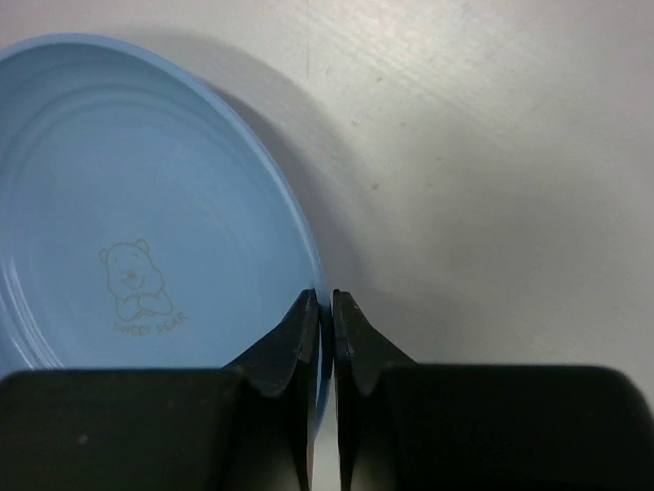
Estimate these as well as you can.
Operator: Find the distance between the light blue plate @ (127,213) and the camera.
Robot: about 17.6 cm
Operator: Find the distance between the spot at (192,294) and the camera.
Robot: about 17.9 cm
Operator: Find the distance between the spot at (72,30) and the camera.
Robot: about 16.6 cm
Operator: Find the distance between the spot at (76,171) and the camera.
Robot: about 17.5 cm
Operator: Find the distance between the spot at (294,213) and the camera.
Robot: about 15.0 cm
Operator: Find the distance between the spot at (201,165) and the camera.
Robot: about 16.1 cm
